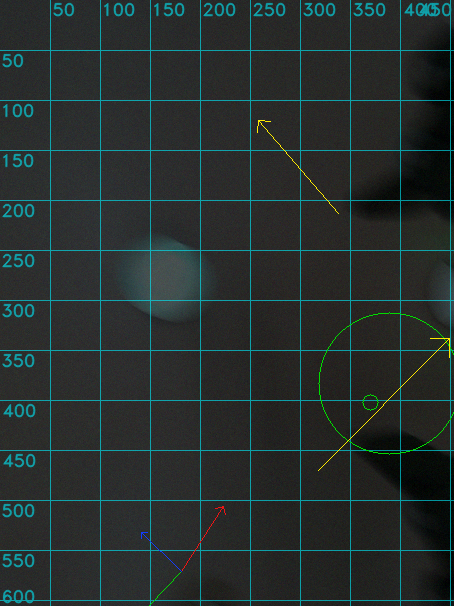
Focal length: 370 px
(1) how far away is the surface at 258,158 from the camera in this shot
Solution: About 62.7cm from the camera.
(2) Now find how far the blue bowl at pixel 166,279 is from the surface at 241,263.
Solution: My estimate is 12.9cm.
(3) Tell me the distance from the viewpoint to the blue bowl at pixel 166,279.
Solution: Estimated at 59.5cm.
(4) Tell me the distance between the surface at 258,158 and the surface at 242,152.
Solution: Roughly 2.9cm.
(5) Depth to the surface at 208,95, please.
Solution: Estimated at 60.5cm.
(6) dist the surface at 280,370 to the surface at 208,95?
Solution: Somewhere around 48.3cm.
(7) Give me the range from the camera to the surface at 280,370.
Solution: It's 64.6cm away.
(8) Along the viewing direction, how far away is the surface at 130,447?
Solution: Its depth is about 59.2cm.
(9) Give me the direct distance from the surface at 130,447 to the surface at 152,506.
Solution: Approximately 10.6cm.
